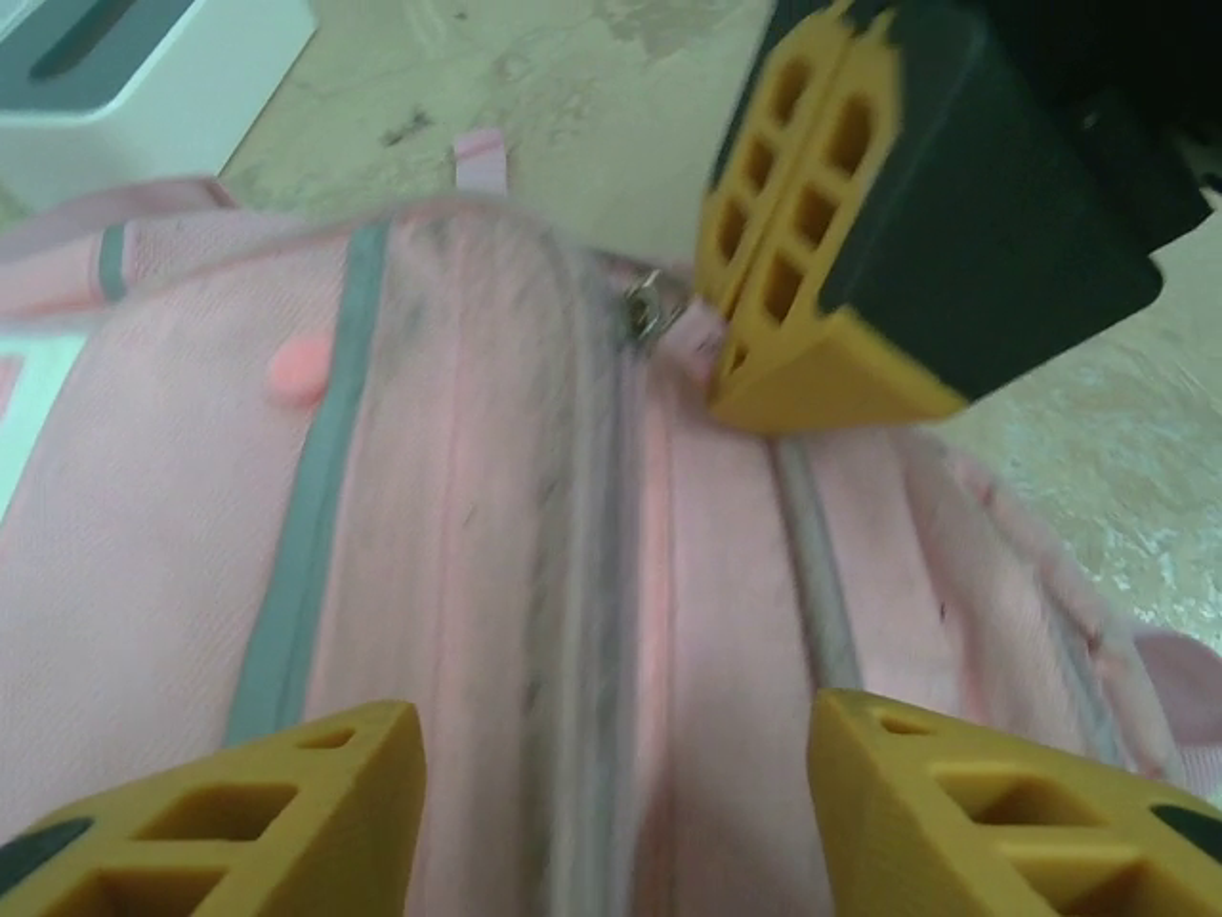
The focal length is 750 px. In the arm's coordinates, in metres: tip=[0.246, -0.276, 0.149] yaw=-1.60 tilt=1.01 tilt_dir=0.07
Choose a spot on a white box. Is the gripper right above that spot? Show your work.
White box: at (121, 90)
Where the gripper would land: (702, 835)
Error right in the image ≈ -0.245 m
Error up in the image ≈ 0.307 m
Image right, in the arm's axes = (cos(yaw), sin(yaw)) = (cos(-1.60), sin(-1.60)) = (-0.029, -1.000)
Image up, in the arm's axes = (-sin(yaw), cos(yaw)) = (1.000, -0.029)
Move = error right · image right + error up · image up = -0.245 · (-0.029, -1.000) + 0.307 · (1.000, -0.029) = (0.314, 0.236) m
Goal = tip + move = (0.246, -0.276) + (0.314, 0.236) = (0.560, -0.040) m
Length of the move = √(0.314² + 0.236²) = 0.393 m
Lined up (within 0.02 m)? 0.393 ≥ 0.02, so no
